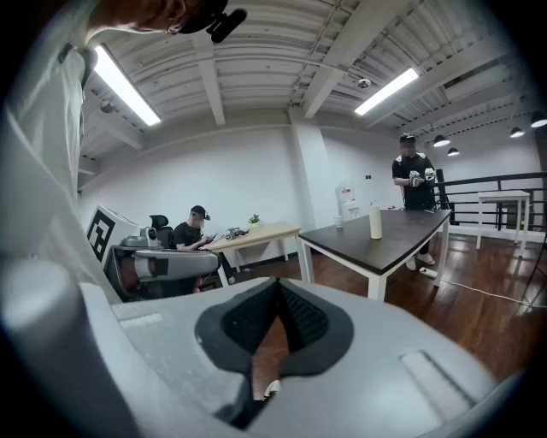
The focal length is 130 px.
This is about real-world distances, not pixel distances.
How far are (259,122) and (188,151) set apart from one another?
128.1 cm

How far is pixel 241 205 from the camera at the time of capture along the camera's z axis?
1.999 meters

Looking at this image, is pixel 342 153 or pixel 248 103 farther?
pixel 342 153

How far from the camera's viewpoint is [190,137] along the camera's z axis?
1.669 meters

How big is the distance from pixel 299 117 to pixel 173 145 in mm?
2228

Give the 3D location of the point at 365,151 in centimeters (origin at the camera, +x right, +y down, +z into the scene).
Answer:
(197.6, -147.0, 237.3)

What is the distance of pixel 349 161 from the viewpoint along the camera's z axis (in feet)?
7.600

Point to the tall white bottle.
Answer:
[374, 221]

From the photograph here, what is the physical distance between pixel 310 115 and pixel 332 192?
4.493 ft

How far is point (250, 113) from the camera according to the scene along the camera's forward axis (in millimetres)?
1822

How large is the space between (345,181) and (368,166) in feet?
3.258

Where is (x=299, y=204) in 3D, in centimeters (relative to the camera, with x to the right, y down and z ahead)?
(38.4, -22.9, 217.7)

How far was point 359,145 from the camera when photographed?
91.99 inches

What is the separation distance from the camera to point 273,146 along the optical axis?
2013 mm

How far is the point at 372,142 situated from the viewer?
94.23 inches

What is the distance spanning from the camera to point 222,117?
5.096ft
